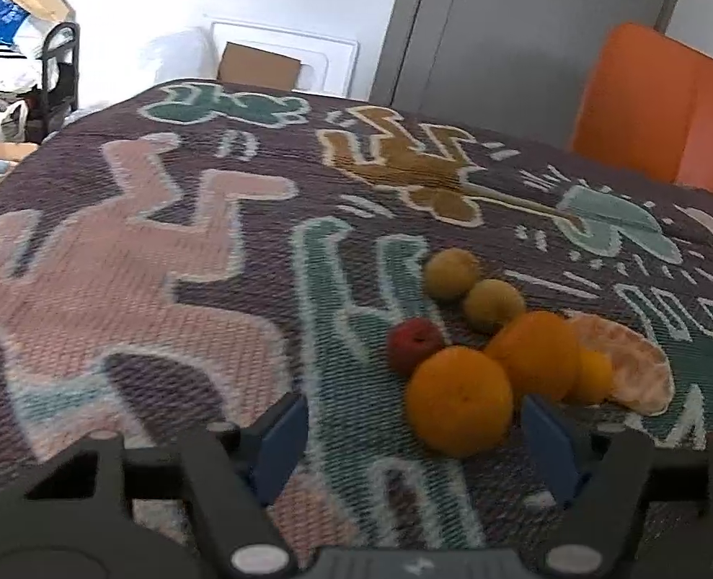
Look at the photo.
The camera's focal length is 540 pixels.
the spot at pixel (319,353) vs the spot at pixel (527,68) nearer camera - the spot at pixel (319,353)
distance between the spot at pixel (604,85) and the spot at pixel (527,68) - 104 centimetres
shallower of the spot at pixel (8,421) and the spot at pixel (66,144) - the spot at pixel (8,421)
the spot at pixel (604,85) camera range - 65 centimetres
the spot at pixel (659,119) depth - 71 centimetres
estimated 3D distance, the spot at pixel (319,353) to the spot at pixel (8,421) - 12 centimetres
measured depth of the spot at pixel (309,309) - 23 centimetres
